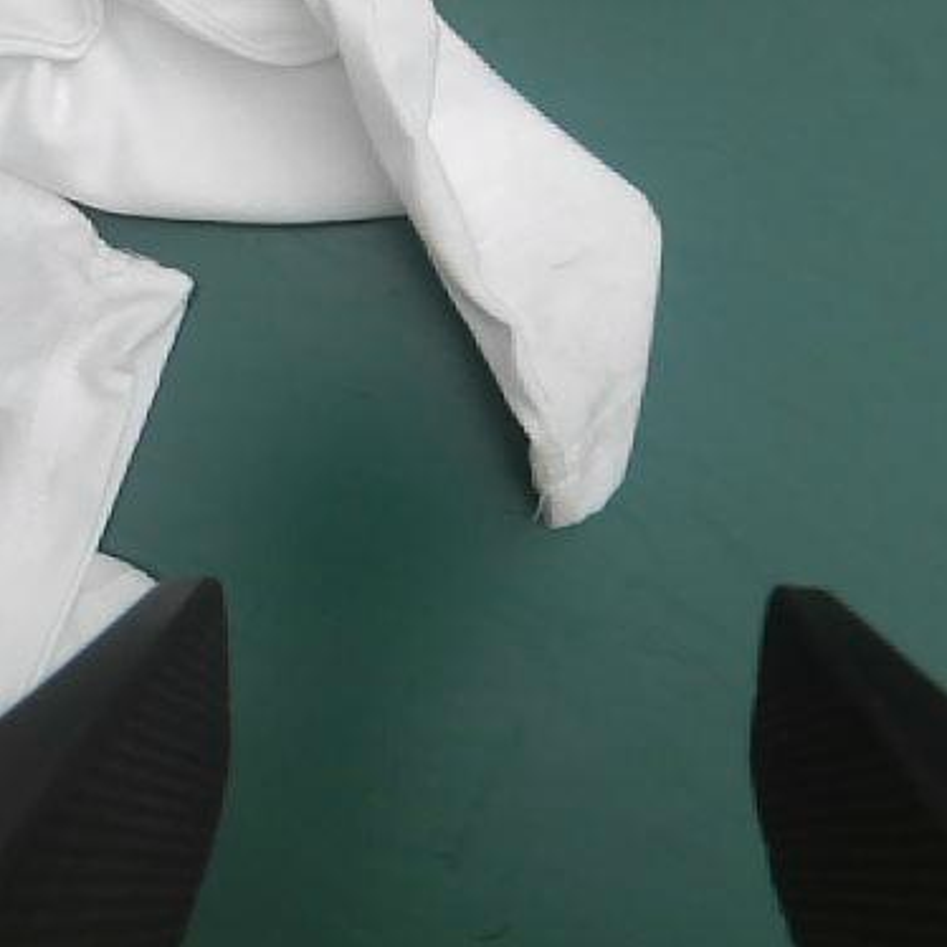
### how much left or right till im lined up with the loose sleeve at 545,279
Right by 1.4 centimetres

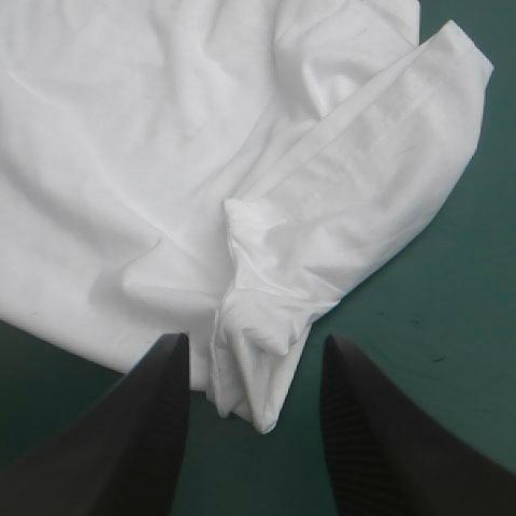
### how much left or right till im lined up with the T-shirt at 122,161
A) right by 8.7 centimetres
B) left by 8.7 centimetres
B)

